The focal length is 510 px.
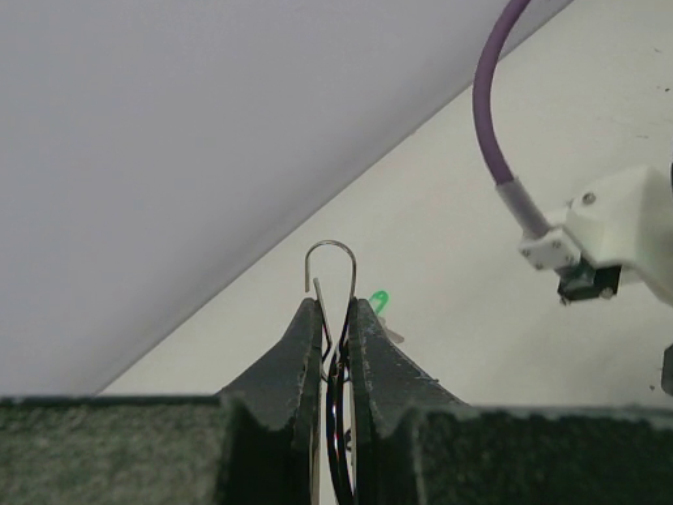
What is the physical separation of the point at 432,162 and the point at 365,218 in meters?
0.114

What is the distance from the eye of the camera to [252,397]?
0.079 metres

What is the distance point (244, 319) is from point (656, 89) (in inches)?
21.51

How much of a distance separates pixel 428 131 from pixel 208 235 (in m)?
0.340

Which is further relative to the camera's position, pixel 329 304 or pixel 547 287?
pixel 329 304

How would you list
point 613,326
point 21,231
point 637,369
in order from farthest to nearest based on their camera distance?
point 21,231
point 613,326
point 637,369

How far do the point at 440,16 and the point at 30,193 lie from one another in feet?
1.887

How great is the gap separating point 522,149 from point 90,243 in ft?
1.778

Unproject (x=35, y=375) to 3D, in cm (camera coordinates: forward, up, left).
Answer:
(69.4, -16.6, 40.8)

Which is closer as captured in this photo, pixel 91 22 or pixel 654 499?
pixel 654 499

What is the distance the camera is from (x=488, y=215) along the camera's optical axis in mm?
553

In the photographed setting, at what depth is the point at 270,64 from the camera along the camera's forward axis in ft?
2.099

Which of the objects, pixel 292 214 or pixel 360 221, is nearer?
pixel 360 221

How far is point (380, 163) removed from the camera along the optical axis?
2.379ft

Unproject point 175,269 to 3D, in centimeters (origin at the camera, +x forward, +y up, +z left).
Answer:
(71.0, -2.3, 22.3)

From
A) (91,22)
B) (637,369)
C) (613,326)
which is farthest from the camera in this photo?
(91,22)

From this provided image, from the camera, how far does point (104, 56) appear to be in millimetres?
561

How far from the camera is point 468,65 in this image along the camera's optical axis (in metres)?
0.758

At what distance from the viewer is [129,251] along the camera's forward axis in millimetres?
672

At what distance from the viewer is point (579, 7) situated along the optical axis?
729 millimetres

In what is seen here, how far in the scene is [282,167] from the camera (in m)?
0.708

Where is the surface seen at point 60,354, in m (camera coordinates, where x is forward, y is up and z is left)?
(0.695, -0.138, 0.375)

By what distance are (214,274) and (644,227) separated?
61.5 cm
